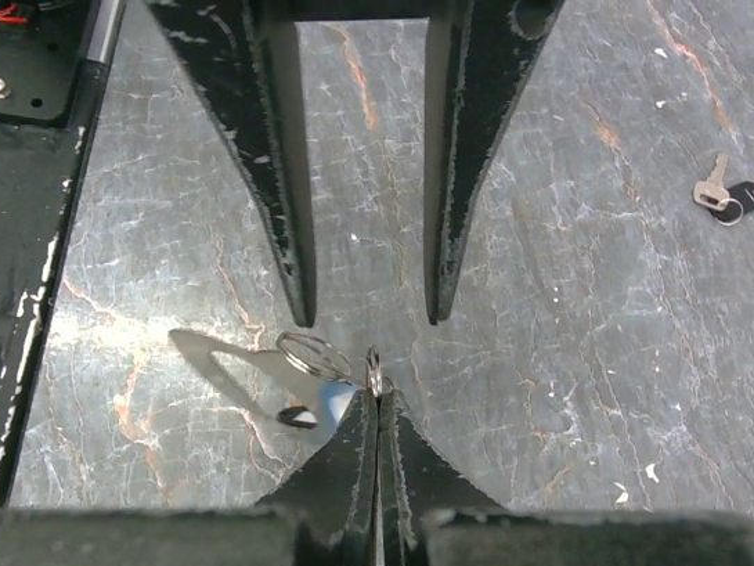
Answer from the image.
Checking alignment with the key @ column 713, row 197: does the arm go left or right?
Should be right.
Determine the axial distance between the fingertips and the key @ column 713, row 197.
25.8 centimetres ahead.
